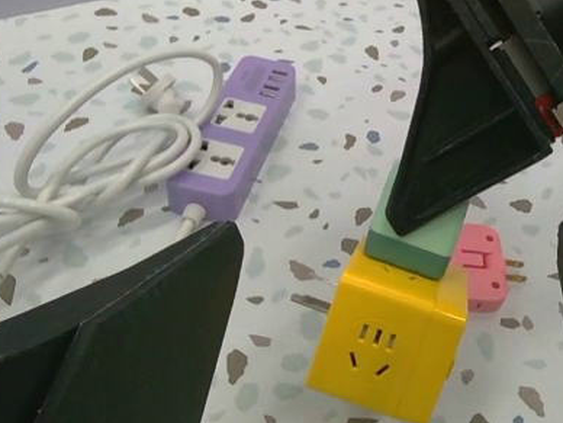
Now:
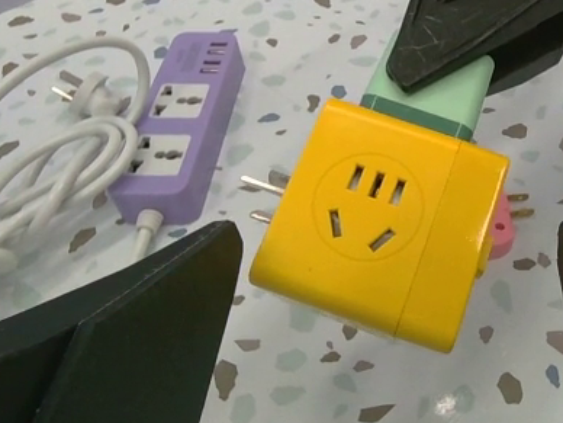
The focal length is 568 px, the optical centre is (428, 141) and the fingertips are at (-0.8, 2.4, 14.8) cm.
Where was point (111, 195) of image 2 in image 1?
[165, 184]
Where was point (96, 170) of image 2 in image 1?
[163, 161]
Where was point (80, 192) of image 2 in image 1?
[147, 176]
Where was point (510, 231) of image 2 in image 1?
[503, 291]
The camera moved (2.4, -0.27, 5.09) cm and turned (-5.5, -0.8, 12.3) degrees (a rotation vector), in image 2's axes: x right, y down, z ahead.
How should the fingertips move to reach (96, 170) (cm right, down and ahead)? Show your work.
In image 1: (163, 161)
Lens distortion: small
Without the rotation = (163, 161) rotated by (5.5, 0.8, -12.3) degrees = (178, 162)
Disparity in x = 178 - 96 = 82 px
Pixels from centre = 178 - 428 = -250 px
Depth = (focal length * move right - pixels from centre * move ahead) / disparity = (568 * 2.4 - (-250) * 5.09) / 82 = (1363.2 - (-1272.5)) / 82 = 2635.7 / 82 = 32.1 cm
Right of the camera: about -19.0 cm
Down from the camera: about 1.7 cm
From the fingertips = (right, down, depth) - fingertips = (-19.0, 1.7, 32.1) - (-0.8, 2.4, 14.8) = (-18.2, -0.7, 17.3) cm
Between the fingers? no
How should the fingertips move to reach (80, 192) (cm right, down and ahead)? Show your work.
In image 1: (147, 176)
Lens distortion: small
Without the rotation = (147, 176) rotated by (5.5, 0.8, -12.3) degrees = (166, 179)
Disparity in x = 166 - 80 = 86 px
Pixels from centre = 166 - 428 = -262 px
Depth = (focal length * move right - pixels from centre * move ahead) / disparity = (568 * 2.4 - (-262) * 5.09) / 86 = (1363.2 - (-1333.58)) / 86 = 2696.78 / 86 = 31.4 cm
Right of the camera: about -19.5 cm
Down from the camera: about 2.9 cm
From the fingertips = (right, down, depth) - fingertips = (-19.5, 2.9, 31.4) - (-0.8, 2.4, 14.8) = (-18.7, 0.5, 16.6) cm
Between the fingers? no
